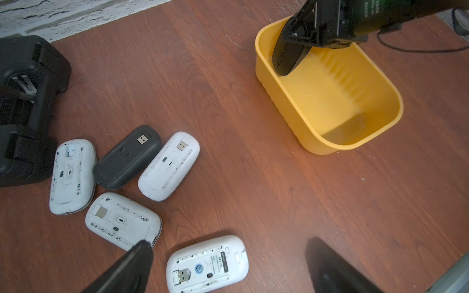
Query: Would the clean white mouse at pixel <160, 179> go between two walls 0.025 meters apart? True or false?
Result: False.
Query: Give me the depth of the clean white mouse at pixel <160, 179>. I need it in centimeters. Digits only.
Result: 25.0
